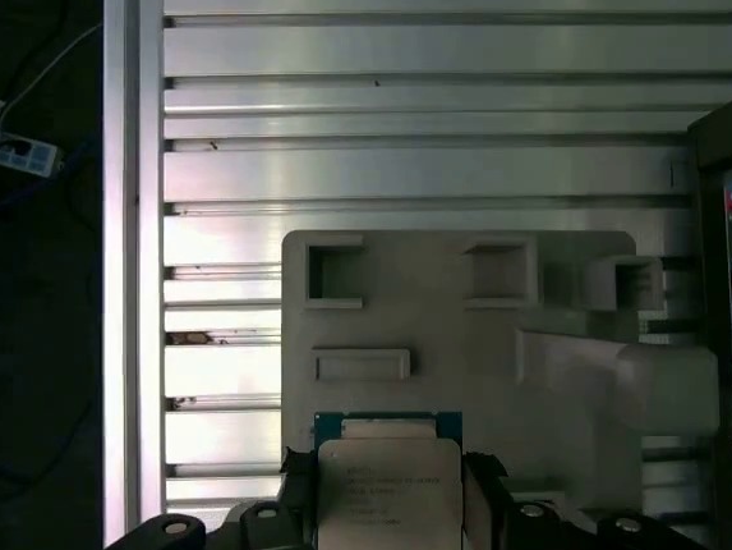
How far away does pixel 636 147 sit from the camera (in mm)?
321

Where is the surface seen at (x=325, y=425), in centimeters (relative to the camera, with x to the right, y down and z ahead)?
(-1.2, 4.5, 15.0)

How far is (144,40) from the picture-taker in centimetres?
31.3

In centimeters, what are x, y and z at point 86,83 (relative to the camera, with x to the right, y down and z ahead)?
(-62.3, -42.6, 111.1)

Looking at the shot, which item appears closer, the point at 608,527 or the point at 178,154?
the point at 608,527

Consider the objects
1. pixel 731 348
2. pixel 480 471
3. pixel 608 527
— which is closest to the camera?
pixel 608 527

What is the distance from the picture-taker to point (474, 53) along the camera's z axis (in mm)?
321

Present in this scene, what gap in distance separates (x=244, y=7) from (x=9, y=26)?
45.06 inches

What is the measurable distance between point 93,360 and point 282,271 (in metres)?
0.96

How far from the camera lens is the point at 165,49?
1.029 feet

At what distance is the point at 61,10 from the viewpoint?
3.676 feet

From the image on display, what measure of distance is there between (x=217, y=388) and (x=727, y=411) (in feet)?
0.99

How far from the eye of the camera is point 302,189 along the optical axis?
312 mm

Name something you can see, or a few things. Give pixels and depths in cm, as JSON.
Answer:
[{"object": "white power strip", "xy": [1, 154], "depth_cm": 107.0}, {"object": "cpu", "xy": [388, 503], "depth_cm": 14.7}]

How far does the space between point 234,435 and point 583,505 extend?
0.21 meters

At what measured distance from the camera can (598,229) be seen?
318 millimetres

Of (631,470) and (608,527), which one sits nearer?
(608,527)

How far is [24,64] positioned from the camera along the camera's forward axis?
1.11 m
